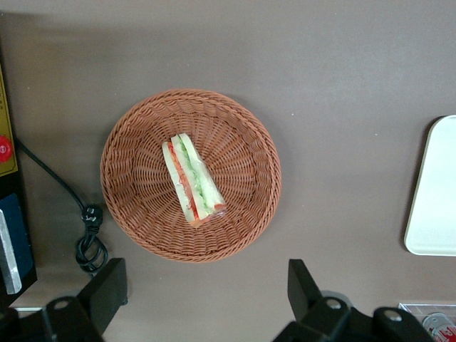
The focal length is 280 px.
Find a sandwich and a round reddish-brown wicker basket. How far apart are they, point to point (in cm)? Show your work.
Sandwich: at (190, 181), depth ~ 41.0 cm
Round reddish-brown wicker basket: at (249, 135), depth ~ 44.5 cm
Gap in the image plane ~ 11.6 cm
Depth gap = 44.5 - 41.0 = 3.5 cm
Distance = sqrt(gap in the image plane**2 + depth gap**2) = sqrt(11.6**2 + 3.5**2) = 12.1 cm
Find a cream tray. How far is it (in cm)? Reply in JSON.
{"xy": [436, 192], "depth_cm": 50.1}
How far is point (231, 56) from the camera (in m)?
0.45
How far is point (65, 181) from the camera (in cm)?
50.7
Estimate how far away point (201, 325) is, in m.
0.59
